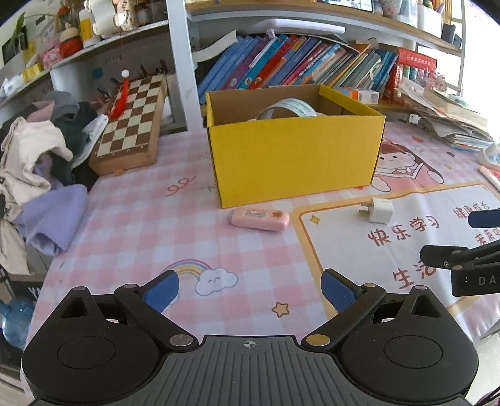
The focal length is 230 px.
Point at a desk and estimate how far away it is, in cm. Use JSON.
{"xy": [124, 237], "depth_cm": 28.5}
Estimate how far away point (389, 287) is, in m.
0.206
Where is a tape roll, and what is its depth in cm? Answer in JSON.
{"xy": [288, 107], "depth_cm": 26.1}
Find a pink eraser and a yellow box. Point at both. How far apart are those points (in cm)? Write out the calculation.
Pink eraser: pixel (260, 218), depth ≈ 27.1 cm
Yellow box: pixel (293, 155), depth ≈ 27.7 cm
Difference in the image plane ≈ 8.8 cm
Depth difference = 27.7 - 27.1 = 0.6 cm
Total distance = sqrt(difference in the image plane^2 + depth difference^2) = sqrt(8.8^2 + 0.6^2) = 8.8 cm
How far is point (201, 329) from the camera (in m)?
0.193
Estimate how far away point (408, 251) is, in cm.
23.7
